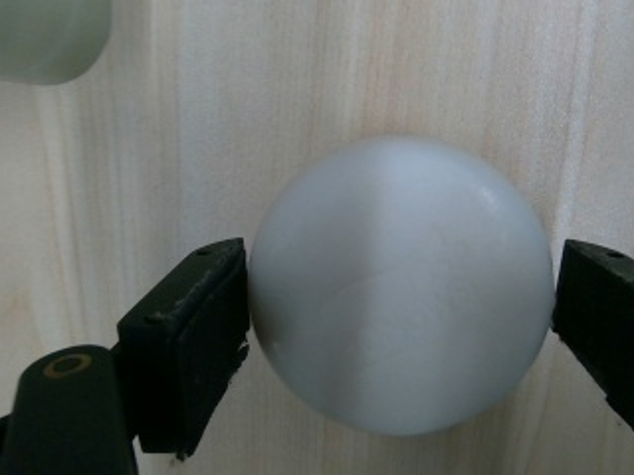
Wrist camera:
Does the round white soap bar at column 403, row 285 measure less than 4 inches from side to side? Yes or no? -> Yes.
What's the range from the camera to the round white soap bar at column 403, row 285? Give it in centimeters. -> ~7.3 centimeters.
